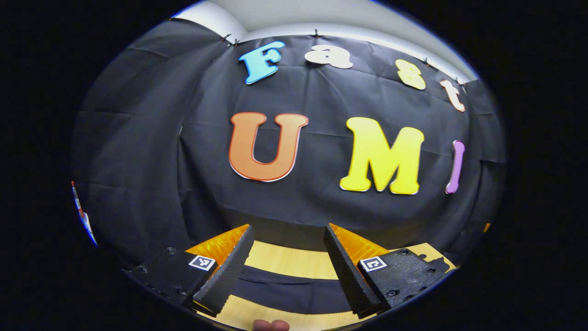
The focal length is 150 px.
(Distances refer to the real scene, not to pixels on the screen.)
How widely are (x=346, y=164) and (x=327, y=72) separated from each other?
0.433m

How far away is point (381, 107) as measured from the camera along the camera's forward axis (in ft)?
1.458

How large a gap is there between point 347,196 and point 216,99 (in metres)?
0.724

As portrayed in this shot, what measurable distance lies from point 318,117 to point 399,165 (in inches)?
14.31

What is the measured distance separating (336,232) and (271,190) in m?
0.416

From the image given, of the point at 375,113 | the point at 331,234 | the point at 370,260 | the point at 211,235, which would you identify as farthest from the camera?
the point at 211,235

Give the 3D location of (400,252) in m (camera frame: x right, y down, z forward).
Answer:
(0.071, 0.063, 0.062)

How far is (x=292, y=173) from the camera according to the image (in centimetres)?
50.5

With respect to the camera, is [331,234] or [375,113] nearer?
[331,234]

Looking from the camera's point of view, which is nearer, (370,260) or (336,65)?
(370,260)

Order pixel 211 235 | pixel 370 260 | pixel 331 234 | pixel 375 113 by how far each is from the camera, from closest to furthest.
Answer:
pixel 370 260, pixel 331 234, pixel 375 113, pixel 211 235

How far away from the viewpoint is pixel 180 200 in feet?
1.800

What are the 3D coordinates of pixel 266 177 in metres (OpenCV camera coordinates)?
(-0.097, 0.034, 0.520)

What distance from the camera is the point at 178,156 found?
1.787ft

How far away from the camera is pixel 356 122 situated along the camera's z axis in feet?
1.519

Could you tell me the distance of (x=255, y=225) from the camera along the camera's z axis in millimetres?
539

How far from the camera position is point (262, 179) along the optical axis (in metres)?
0.522

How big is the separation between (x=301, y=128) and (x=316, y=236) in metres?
0.454

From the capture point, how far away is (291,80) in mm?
498

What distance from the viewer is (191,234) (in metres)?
0.563

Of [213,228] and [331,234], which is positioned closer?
[331,234]

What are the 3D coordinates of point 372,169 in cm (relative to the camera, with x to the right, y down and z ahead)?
(27.5, 0.2, 45.9)

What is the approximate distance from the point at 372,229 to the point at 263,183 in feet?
1.532
